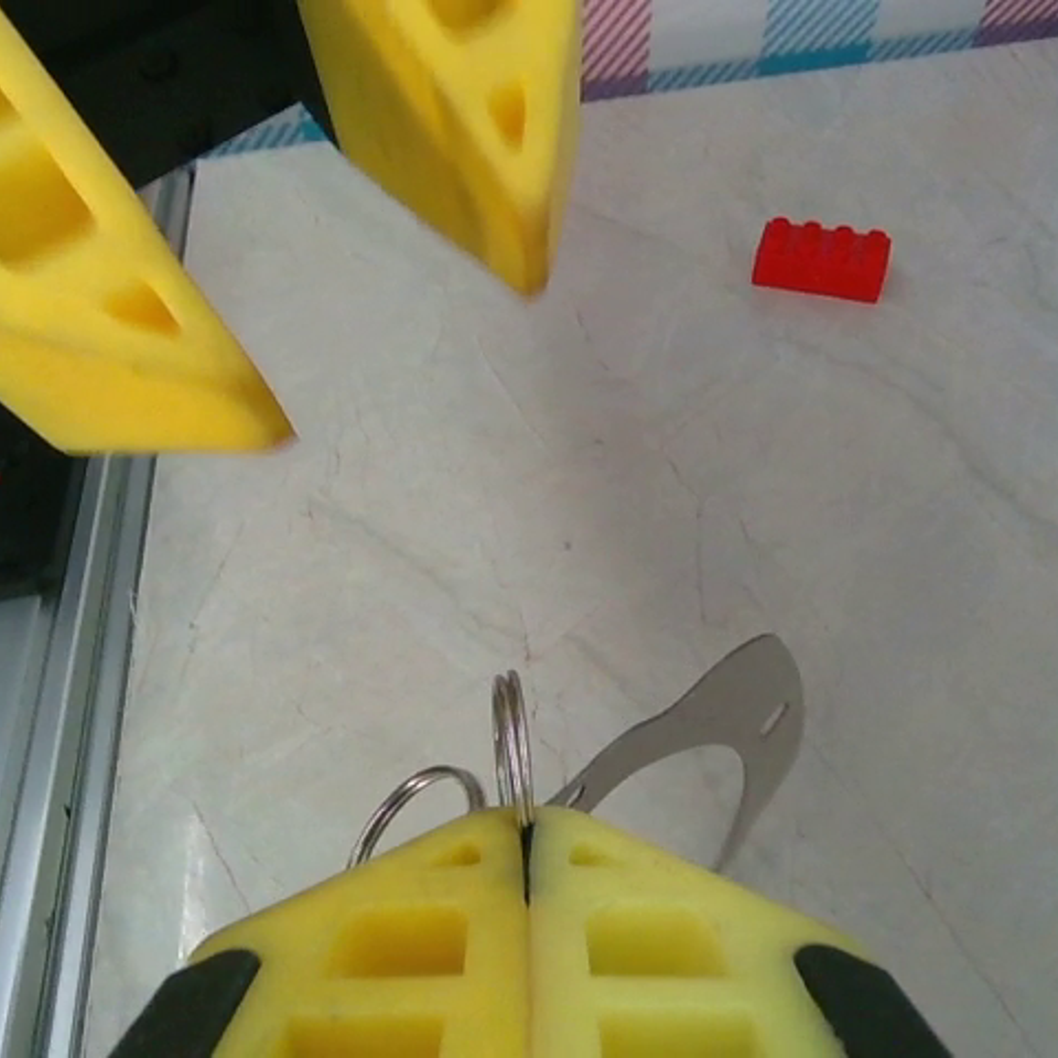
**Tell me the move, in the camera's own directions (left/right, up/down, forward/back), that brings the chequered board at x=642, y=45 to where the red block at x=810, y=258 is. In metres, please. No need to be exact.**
0.05 to the right / 0.22 down / 0.20 back

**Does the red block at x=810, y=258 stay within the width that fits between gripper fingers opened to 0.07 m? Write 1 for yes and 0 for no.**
1

